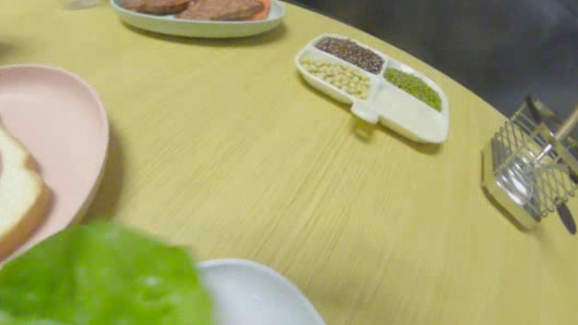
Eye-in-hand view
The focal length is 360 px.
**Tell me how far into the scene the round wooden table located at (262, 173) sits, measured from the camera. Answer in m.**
0.245 m

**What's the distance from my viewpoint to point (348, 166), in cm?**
27.5 cm

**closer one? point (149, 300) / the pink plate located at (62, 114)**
point (149, 300)

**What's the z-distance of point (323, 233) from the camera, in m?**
0.225 m

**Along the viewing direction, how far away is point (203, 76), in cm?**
31.0 cm

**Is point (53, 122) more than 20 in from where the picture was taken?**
no

